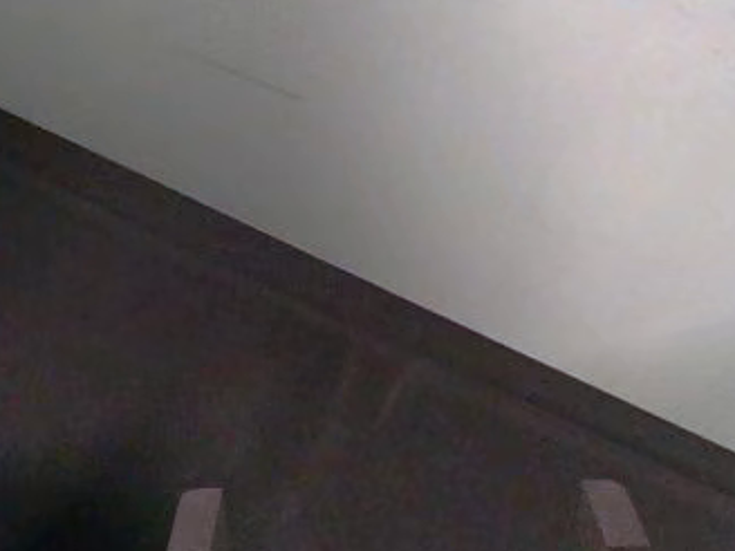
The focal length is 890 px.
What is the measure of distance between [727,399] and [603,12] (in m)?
0.332

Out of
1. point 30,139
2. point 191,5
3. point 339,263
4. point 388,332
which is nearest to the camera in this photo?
point 388,332

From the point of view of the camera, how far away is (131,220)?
40.4 centimetres

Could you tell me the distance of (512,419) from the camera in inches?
15.11

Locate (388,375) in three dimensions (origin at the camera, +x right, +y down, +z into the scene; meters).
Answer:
(0.009, 0.042, 0.381)

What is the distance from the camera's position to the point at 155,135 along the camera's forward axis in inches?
30.47

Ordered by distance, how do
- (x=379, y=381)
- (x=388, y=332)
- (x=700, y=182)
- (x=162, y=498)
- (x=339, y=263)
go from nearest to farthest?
(x=162, y=498), (x=379, y=381), (x=388, y=332), (x=700, y=182), (x=339, y=263)

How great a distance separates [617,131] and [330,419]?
40.3cm

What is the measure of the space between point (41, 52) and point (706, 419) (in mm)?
657

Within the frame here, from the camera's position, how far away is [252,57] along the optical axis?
2.343 ft

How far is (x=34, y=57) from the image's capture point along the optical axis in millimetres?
774

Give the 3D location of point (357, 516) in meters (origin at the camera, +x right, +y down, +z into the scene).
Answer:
(-0.004, 0.084, 0.319)

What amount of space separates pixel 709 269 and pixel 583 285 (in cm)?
9.6

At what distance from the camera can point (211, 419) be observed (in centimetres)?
33.1

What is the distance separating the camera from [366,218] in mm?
751

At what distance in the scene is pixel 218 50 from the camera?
720mm

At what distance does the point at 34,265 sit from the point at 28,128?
0.352 ft

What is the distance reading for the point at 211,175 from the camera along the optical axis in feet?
2.543

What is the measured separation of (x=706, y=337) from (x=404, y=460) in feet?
1.469

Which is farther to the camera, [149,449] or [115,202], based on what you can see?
[115,202]

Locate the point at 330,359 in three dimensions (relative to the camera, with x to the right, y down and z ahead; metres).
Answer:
(-0.016, 0.035, 0.377)

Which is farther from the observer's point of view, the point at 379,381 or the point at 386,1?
the point at 386,1
